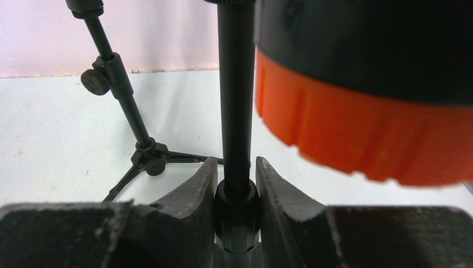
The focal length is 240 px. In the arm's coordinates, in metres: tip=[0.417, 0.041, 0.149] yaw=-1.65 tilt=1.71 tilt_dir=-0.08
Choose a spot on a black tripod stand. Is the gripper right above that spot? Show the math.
Black tripod stand: pixel (104, 78)
Going straight down, the gripper lands at: (241, 250)
Offset right in the picture ≈ -0.108 m
Offset up in the picture ≈ 0.075 m
Picture right, in the arm's axes = (cos(yaw), sin(yaw)) = (cos(-1.65), sin(-1.65)) = (-0.079, -0.997)
Picture up, in the arm's axes = (-sin(yaw), cos(yaw)) = (0.997, -0.079)
Move = offset right · picture right + offset up · picture up = -0.108 · (-0.079, -0.997) + 0.075 · (0.997, -0.079) = (0.083, 0.102) m
Goal = tip + move = (0.417, 0.041) + (0.083, 0.102) = (0.500, 0.143) m
Distance to move = √(0.083² + 0.102²) = 0.132 m
Lined up (within 0.02 m)? 0.132 ≥ 0.02, so no
